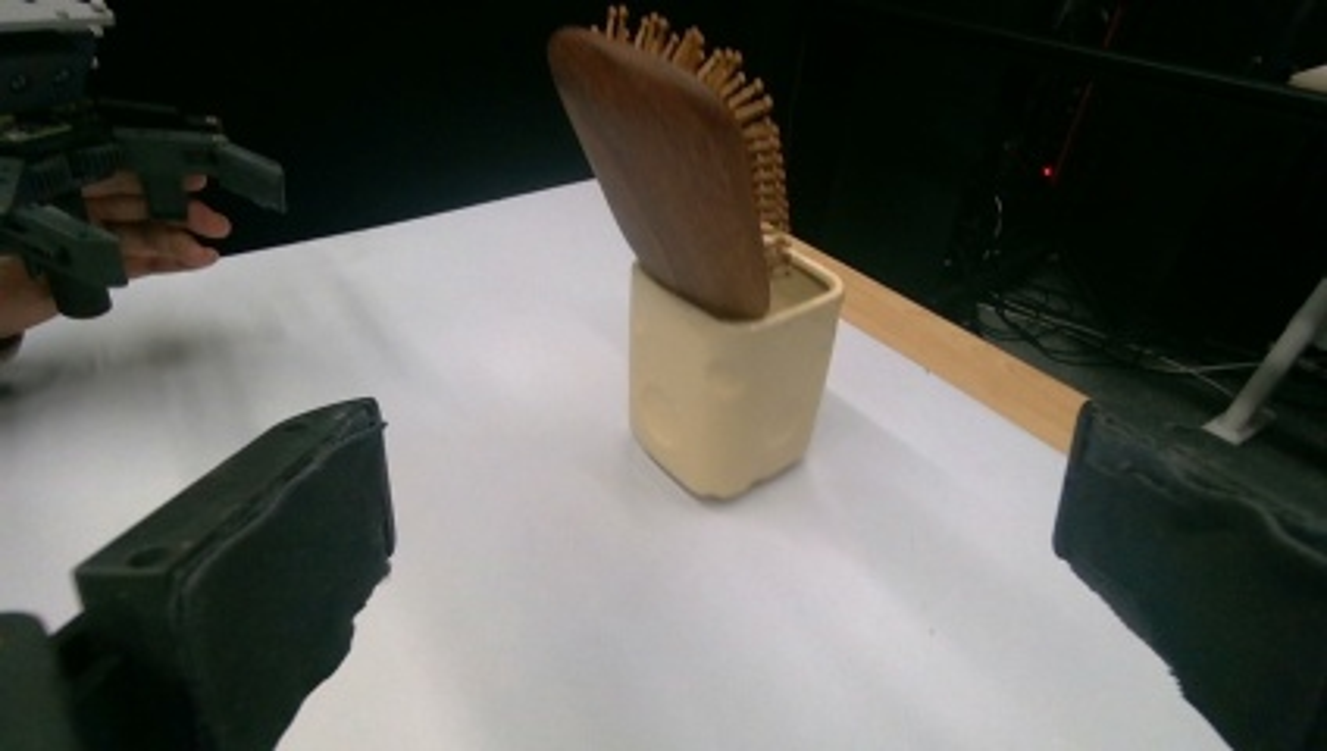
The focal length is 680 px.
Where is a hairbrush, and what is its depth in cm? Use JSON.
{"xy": [665, 167], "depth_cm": 22.2}
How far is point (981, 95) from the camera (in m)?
1.443
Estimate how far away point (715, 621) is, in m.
0.297
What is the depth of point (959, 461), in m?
0.384
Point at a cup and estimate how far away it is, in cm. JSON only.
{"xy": [727, 380], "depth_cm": 30.0}
